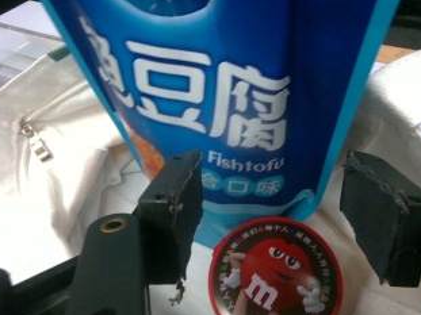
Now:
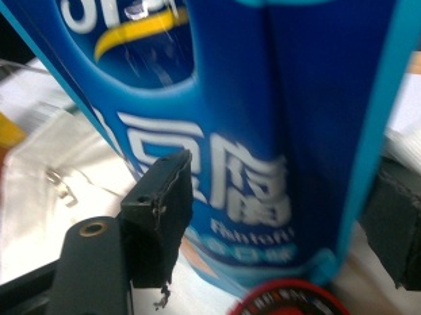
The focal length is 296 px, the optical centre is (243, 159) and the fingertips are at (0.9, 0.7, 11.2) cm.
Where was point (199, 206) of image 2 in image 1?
[198, 138]
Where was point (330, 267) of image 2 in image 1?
[308, 206]
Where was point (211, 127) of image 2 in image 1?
[221, 54]
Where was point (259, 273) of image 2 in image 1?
[244, 211]
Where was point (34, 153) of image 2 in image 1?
[8, 101]
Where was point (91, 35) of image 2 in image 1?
out of view
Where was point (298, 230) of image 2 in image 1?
[287, 162]
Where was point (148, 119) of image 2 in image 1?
[158, 48]
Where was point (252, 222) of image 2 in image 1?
[249, 145]
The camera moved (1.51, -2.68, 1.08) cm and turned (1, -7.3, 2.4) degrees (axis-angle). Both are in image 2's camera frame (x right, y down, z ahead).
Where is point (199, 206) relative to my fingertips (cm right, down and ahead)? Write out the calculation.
Same point in image 1: (198, 138)
Lens distortion: small
With the camera's turn undone = (198, 138) rotated by (-1, 7.3, -2.4) degrees = (235, 144)
Shift in y = 144 - 206 = -62 px
Pixels from centre = 144 - 159 = -15 px
Depth = (focal length * move down - pixels from centre * move ahead) / shift = (296 * (-2.68) - (-15) * 1.08) / (-62) = (-793.28 - (-16.2)) / (-62) = -777.08 / (-62) = 12.5 cm
Right of the camera = (x - centre x) * depth / focal length = (199 - 243) * 12.5 / 296 = -1.9 cm
Down from the camera = (y - centre y) * depth / focal length = (206 - 159) * 12.5 / 296 = 2.0 cm
Offset = (right, down, depth) - fingertips = (-1.9, 2.0, 12.5) - (0.9, 0.7, 11.2) = (-2.8, 1.3, 1.3) cm
Between the fingers? maybe
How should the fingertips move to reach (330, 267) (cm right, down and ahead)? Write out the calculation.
Same point in image 1: (308, 206)
Lens distortion: small
With the camera's turn undone = (308, 206) rotated by (-1, 7.3, -2.4) degrees = (351, 210)
Shift in y = 210 - 267 = -57 px
Pixels from centre = 210 - 159 = 51 px
Depth = (focal length * move down - pixels from centre * move ahead) / shift = (296 * (-2.68) - 51 * 1.08) / (-57) = (-793.28 - 55.08) / (-57) = -848.36 / (-57) = 14.9 cm
Right of the camera = (x - centre x) * depth / focal length = (330 - 243) * 14.9 / 296 = 4.4 cm
Down from the camera = (y - centre y) * depth / focal length = (267 - 159) * 14.9 / 296 = 5.4 cm
Offset = (right, down, depth) - fingertips = (4.4, 5.4, 14.9) - (0.9, 0.7, 11.2) = (3.5, 4.7, 3.7) cm
Between the fingers? no
